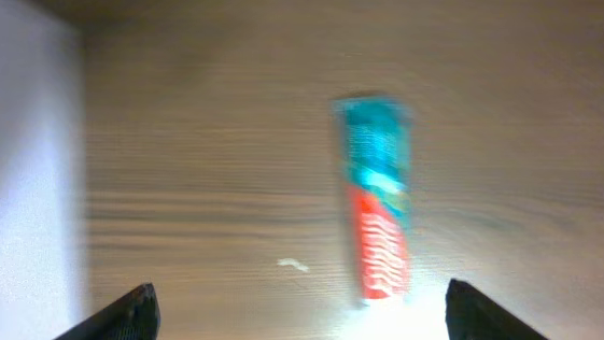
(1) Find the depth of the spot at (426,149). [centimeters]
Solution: 23.0 centimeters
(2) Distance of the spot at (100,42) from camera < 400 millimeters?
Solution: Yes
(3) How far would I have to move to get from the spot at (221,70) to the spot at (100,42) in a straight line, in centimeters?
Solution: 7.2 centimeters
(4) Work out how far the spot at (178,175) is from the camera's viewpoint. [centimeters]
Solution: 21.3 centimeters
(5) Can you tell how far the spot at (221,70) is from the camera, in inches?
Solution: 8.3 inches
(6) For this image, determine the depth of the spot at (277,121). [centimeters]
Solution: 21.7 centimeters
